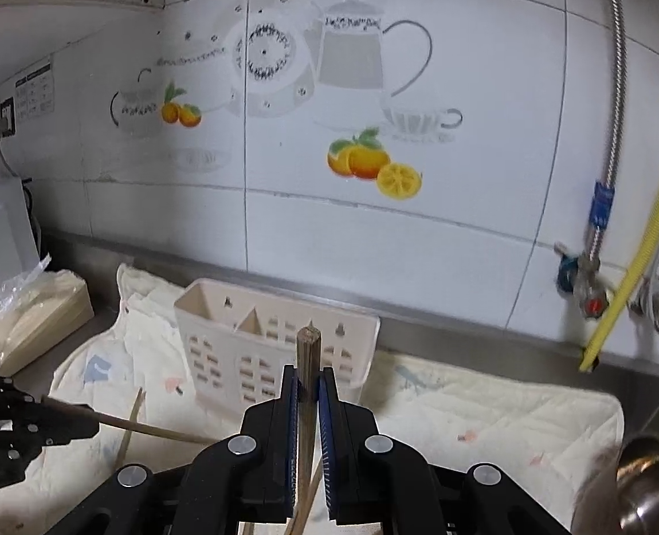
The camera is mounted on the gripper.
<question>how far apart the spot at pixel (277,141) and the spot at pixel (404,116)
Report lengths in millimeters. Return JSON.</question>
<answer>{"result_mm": 140}</answer>
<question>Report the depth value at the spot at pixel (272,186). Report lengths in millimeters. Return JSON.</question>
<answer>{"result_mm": 393}</answer>
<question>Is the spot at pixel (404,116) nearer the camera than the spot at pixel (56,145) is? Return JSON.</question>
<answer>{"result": true}</answer>
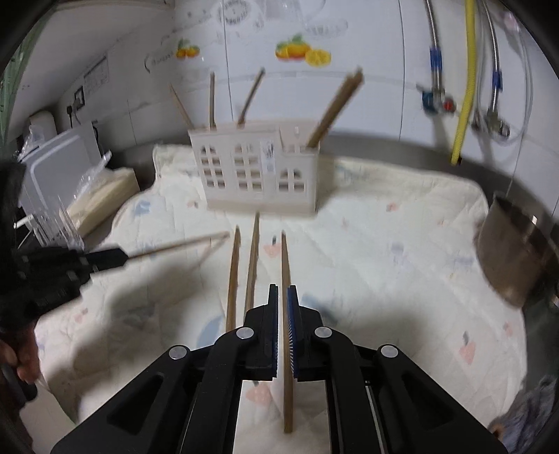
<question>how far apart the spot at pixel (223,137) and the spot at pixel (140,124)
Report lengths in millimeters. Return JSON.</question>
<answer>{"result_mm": 387}</answer>
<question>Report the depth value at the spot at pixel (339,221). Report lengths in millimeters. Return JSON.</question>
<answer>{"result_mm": 320}</answer>
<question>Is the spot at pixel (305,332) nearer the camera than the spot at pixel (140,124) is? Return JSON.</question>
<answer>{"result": true}</answer>
